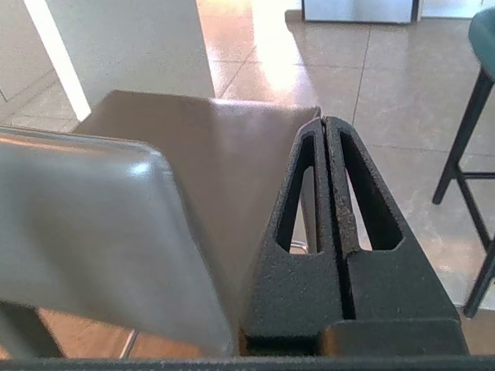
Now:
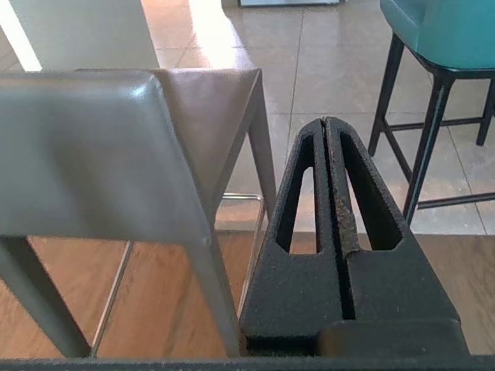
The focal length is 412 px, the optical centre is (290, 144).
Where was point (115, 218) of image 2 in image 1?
[113, 306]
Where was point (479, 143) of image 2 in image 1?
out of view
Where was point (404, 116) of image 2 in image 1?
[480, 158]
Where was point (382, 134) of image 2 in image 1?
[453, 181]
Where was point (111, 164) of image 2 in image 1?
[105, 251]
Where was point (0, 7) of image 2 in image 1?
[41, 18]
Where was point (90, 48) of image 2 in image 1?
[138, 63]
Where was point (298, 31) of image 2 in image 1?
[364, 52]
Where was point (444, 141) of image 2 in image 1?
out of view
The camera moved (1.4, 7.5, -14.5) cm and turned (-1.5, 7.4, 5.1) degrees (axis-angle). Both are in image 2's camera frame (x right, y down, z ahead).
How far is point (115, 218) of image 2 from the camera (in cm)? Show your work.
Match in image 1: (113, 306)
Lens distortion: small
Without the rotation = (113, 306) rotated by (1.5, -7.4, -5.1) degrees = (64, 322)
Shift in y = 322 - 218 = 104 px
Pixels from centre = 322 - 144 = 178 px
Depth = (focal length × move down - pixels from centre × move ahead) / shift = (412 × 7.5 - 178 × (-14.5)) / 104 = (3090 - (-2581)) / 104 = 5671 / 104 = 54.5 cm
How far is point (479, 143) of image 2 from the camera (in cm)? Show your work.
Match in image 1: out of view, so can't triangulate
Depth by eye ≈ 147.7 cm
